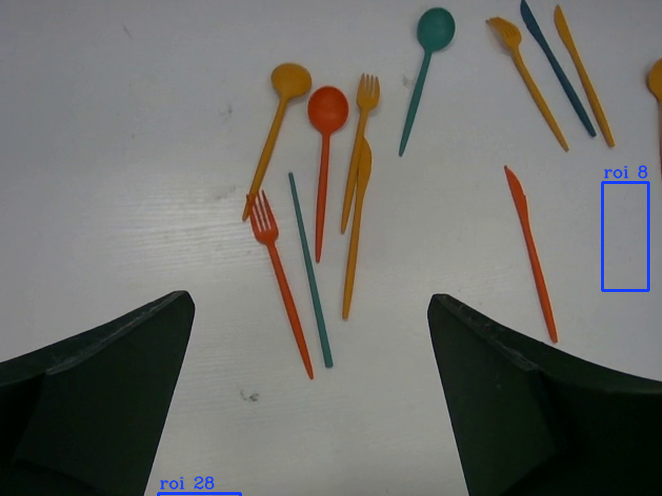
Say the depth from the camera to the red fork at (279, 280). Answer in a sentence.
The red fork at (279, 280) lies at roughly 37.4 centimeters from the camera.
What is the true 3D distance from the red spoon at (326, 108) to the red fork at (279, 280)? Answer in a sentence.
Going straight from the red spoon at (326, 108) to the red fork at (279, 280) covers 17.3 centimeters.
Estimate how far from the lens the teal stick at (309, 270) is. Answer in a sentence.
The teal stick at (309, 270) has a depth from the camera of 38.3 centimeters.
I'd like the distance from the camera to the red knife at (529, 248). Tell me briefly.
The red knife at (529, 248) sits 42.1 centimeters from the camera.
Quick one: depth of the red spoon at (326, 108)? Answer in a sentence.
The red spoon at (326, 108) is at a depth of 40.3 centimeters.
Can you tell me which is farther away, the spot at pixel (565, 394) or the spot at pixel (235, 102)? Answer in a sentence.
Of the spot at pixel (565, 394) and the spot at pixel (235, 102), the one with the larger depth is the spot at pixel (235, 102).
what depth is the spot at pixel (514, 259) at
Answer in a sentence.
The spot at pixel (514, 259) has a depth from the camera of 41.8 centimeters.
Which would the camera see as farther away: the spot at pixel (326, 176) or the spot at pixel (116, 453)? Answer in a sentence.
As for the spot at pixel (326, 176) and the spot at pixel (116, 453), the farther away is the spot at pixel (326, 176).
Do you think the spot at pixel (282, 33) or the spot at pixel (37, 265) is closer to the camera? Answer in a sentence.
Comparing how far the spot at pixel (282, 33) and the spot at pixel (37, 265) are from the camera, the nearer is the spot at pixel (37, 265).
